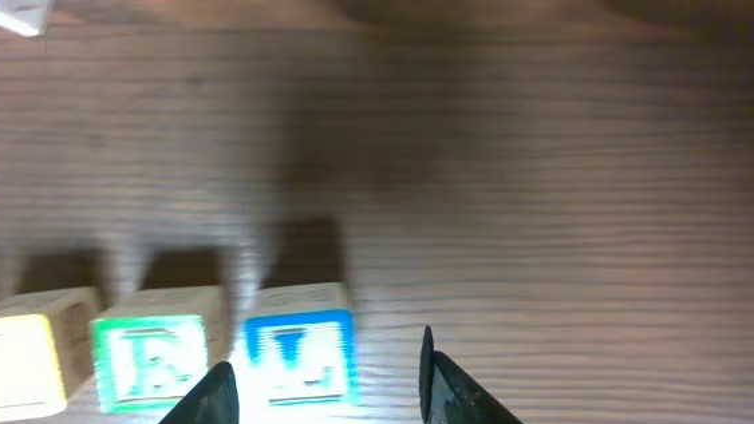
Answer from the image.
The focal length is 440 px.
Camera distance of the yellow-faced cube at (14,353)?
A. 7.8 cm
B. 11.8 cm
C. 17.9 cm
B
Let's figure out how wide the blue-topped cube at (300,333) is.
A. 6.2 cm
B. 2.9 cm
B
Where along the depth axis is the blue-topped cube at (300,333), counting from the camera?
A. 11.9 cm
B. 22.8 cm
A
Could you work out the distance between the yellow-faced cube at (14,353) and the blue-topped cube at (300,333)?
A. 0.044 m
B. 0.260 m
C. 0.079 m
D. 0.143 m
C
